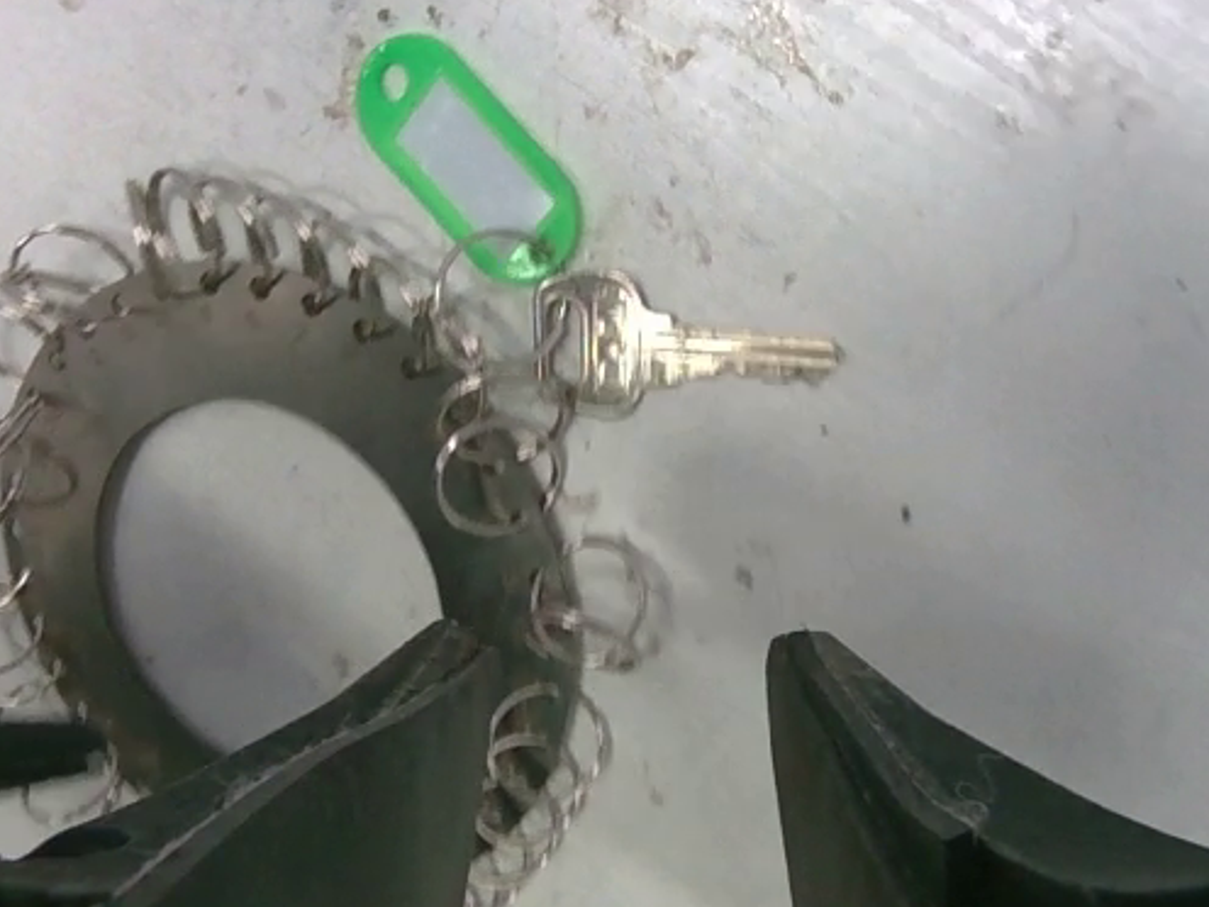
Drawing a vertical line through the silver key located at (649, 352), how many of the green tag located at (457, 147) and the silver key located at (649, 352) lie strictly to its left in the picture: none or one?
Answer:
one
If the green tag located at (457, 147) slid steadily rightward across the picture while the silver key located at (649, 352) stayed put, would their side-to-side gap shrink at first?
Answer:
yes
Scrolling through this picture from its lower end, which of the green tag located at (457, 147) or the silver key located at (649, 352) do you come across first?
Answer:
the silver key
